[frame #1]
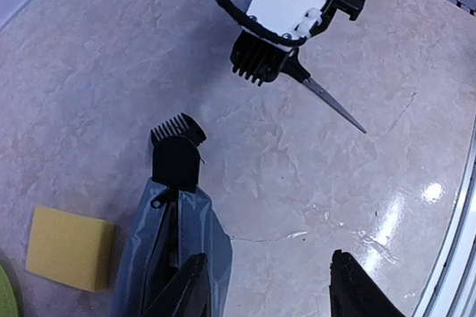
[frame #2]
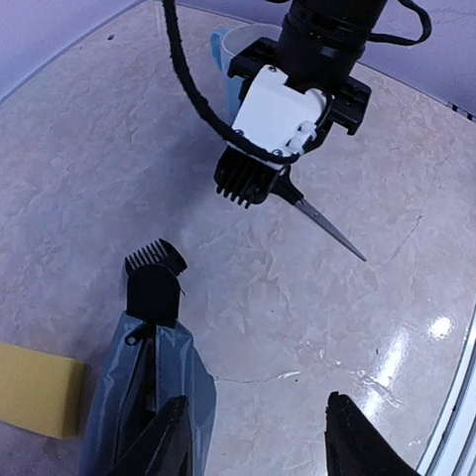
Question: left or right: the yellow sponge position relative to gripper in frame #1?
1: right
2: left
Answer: 2

